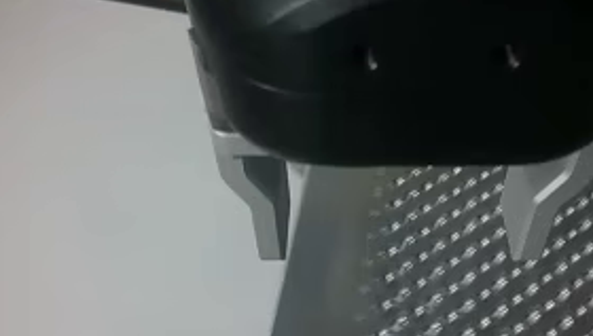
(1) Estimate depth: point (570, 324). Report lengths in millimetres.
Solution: 373
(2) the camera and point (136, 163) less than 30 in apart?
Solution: yes
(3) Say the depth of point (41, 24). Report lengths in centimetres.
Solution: 57.2
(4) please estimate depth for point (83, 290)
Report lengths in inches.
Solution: 15.2
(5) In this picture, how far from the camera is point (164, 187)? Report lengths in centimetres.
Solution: 44.7
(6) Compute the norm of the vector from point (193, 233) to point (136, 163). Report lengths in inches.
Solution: 3.0
